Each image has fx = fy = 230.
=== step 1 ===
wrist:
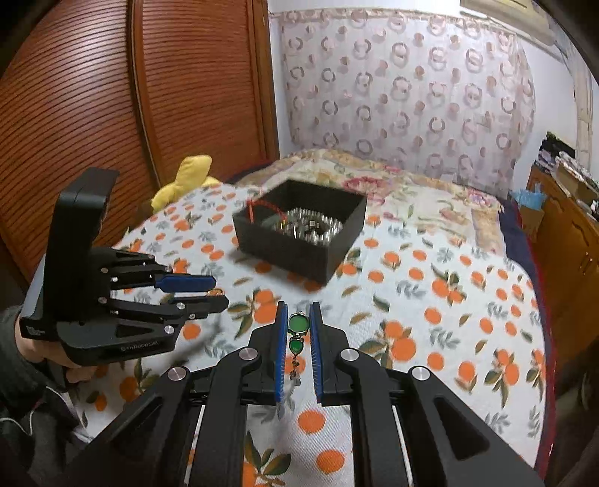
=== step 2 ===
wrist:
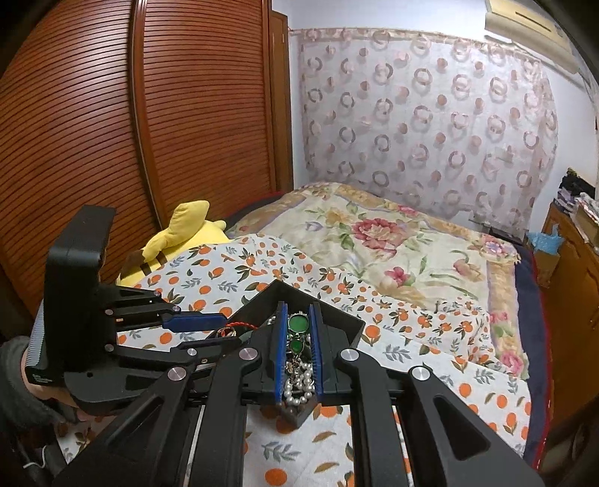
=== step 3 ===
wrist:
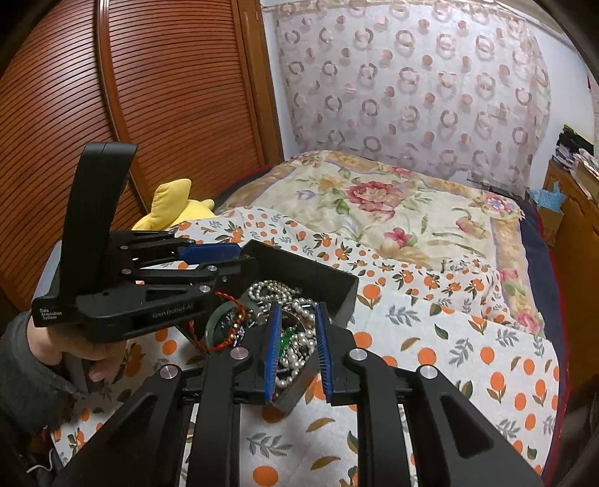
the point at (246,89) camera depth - 94.5 centimeters
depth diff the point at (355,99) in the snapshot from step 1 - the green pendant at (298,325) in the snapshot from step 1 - 152.1 centimeters
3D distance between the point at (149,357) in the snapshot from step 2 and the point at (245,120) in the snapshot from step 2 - 113.0 centimeters
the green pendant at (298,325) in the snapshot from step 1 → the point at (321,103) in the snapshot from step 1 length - 220.0 centimeters
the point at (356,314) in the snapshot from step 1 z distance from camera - 22.1 centimeters
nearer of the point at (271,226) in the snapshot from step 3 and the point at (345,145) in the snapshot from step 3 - the point at (271,226) in the snapshot from step 3
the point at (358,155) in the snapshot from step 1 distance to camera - 194.8 centimeters
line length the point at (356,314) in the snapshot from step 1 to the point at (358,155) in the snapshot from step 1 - 203.7 centimeters
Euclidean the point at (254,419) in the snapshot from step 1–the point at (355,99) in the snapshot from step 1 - 214.7 centimeters
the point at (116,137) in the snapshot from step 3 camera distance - 53.5 centimeters
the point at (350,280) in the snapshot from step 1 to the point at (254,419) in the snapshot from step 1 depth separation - 10.8 centimeters
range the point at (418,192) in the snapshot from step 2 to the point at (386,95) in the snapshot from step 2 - 85.3 centimeters
